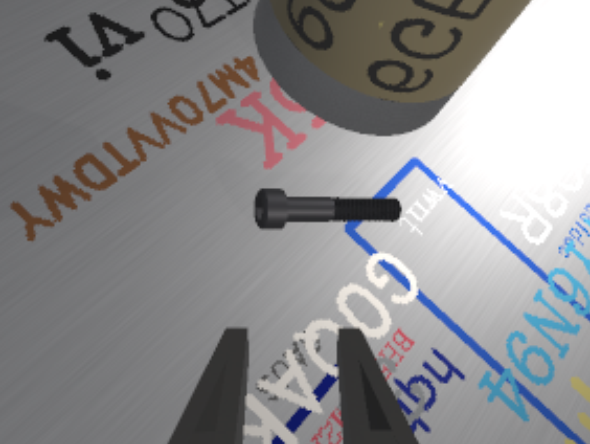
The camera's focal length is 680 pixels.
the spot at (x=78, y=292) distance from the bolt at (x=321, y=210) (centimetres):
5.7
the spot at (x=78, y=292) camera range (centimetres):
13.8
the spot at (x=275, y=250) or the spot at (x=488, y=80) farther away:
spot at (x=488, y=80)
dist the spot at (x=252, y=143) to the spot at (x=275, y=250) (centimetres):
3.0
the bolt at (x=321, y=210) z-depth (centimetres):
15.8
